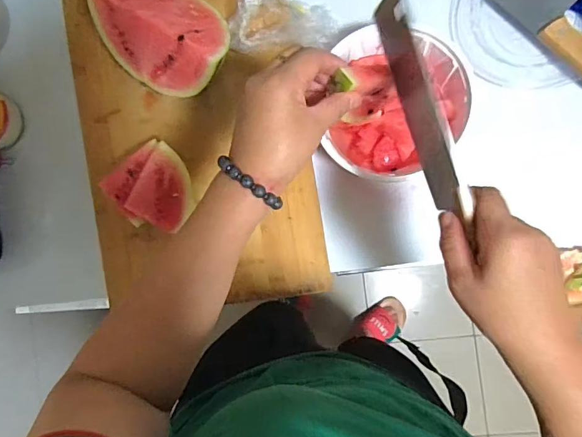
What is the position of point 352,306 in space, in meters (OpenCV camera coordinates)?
(0.179, 0.273, 1.313)

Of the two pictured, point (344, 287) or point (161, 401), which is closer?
point (161, 401)

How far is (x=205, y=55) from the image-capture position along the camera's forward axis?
44.6 cm

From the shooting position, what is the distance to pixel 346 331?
1298mm

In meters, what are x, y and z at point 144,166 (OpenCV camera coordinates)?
(-0.181, -0.063, 0.499)

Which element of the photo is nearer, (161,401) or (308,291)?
(161,401)

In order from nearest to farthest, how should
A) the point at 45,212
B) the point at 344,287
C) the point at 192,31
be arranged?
the point at 192,31 → the point at 45,212 → the point at 344,287

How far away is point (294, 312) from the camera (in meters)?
0.984

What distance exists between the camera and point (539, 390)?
0.979 feet

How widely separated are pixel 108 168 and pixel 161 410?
337 millimetres

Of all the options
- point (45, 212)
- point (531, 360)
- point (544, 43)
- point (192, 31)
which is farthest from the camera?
point (45, 212)

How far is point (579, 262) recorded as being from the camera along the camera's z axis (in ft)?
2.235

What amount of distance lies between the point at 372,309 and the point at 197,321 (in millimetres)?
1054

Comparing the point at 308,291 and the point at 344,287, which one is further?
the point at 344,287

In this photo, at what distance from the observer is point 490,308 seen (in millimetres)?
303

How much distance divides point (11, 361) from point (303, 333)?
0.670 metres

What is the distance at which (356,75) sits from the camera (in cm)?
36.2

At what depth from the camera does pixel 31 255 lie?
3.034 feet

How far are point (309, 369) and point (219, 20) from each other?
0.401 m

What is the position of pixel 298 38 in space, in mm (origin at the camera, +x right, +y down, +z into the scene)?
(5, -212, 508)

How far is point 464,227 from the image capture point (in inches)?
12.95

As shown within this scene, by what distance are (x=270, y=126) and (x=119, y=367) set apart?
0.692 feet

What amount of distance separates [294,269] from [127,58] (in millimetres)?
326
